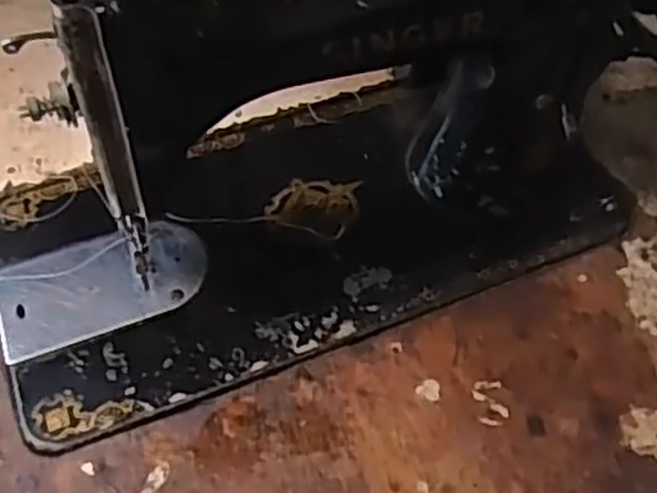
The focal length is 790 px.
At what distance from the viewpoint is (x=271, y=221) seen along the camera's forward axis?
0.493m

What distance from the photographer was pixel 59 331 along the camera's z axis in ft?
1.465

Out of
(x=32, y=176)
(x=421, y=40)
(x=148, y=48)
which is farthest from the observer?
(x=32, y=176)

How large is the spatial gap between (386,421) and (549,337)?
10.5 cm

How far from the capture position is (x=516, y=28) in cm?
38.4

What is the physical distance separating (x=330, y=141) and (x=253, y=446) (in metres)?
0.214

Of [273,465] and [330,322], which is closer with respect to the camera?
[273,465]

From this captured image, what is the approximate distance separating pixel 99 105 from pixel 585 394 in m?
0.285

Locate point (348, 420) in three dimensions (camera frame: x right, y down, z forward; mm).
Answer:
(11, 89, 417)

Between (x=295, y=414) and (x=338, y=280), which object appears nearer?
(x=295, y=414)

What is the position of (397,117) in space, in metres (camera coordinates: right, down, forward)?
(0.048, -0.090, 0.545)

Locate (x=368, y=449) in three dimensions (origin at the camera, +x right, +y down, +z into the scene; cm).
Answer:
(2.1, 10.1, 40.8)

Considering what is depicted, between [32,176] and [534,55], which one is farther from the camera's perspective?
[32,176]

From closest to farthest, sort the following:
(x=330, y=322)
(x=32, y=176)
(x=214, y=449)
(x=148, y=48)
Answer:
(x=148, y=48) < (x=214, y=449) < (x=330, y=322) < (x=32, y=176)

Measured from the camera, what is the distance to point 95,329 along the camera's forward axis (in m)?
0.450

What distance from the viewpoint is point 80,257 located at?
1.562 feet

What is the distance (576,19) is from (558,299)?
0.162 meters

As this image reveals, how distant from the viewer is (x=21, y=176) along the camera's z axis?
513 millimetres

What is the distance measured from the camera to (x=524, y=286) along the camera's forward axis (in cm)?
46.6

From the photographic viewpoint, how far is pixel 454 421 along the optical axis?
415 mm

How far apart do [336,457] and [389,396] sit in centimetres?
4.3

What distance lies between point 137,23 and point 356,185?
0.218 meters

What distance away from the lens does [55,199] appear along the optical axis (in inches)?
19.67
